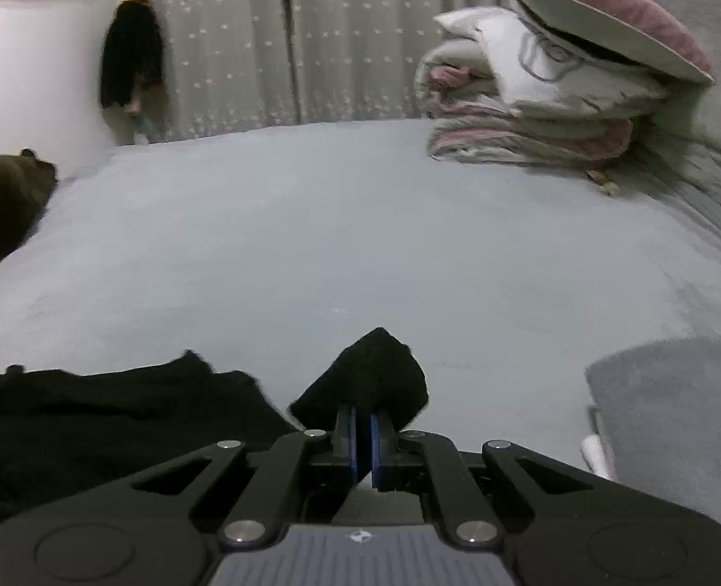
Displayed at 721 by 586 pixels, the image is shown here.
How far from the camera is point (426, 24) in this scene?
6.048ft

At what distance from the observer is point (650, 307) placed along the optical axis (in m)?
0.308

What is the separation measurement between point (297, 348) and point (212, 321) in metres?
0.104

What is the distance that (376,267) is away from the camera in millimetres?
424

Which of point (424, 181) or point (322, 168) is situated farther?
point (322, 168)

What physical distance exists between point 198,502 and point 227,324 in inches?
12.30

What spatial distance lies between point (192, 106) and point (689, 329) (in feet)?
9.054

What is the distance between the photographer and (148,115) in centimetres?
220.1

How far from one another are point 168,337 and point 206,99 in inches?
95.92

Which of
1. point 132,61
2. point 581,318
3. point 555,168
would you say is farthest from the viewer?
point 132,61

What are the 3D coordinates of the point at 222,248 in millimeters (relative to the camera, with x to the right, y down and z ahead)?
(-186, -62, 508)

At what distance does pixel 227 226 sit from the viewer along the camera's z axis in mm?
575

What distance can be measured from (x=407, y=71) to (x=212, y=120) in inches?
50.37

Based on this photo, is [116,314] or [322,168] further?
[322,168]

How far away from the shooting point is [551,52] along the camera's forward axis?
597 mm

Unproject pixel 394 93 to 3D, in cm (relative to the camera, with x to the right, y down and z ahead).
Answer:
(19.6, -117.7, 210.3)

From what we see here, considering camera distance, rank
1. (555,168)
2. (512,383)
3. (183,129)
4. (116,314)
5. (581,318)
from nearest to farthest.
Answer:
(512,383) → (581,318) → (116,314) → (555,168) → (183,129)

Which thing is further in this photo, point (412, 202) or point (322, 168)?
point (322, 168)

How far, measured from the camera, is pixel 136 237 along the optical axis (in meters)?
0.590

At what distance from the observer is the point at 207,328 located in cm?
35.5

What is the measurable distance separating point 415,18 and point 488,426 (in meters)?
2.318

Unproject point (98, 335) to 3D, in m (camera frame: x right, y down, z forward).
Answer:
(-0.286, 0.041, 0.360)

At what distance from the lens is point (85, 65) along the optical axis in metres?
1.702
